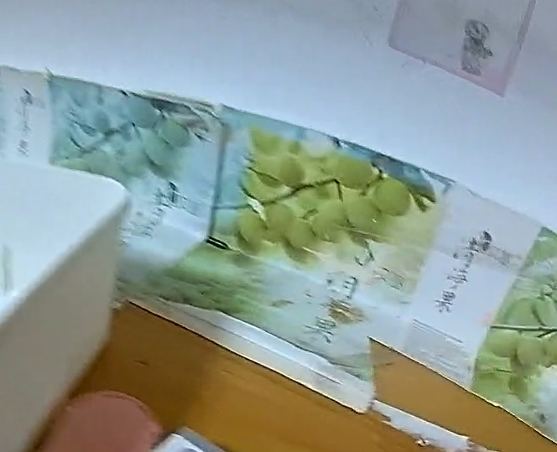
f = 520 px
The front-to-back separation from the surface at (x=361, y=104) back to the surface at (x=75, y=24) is 4.7 centimetres.
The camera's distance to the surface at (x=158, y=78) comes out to 35.1 centimetres.
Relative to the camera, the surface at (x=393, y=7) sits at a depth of 28.3 centimetres.
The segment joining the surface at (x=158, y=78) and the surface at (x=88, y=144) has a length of 9.0 centimetres.
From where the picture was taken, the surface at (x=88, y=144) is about 39.6 centimetres away.
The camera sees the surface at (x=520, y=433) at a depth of 28.1 centimetres.
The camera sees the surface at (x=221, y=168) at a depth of 36.3 centimetres.
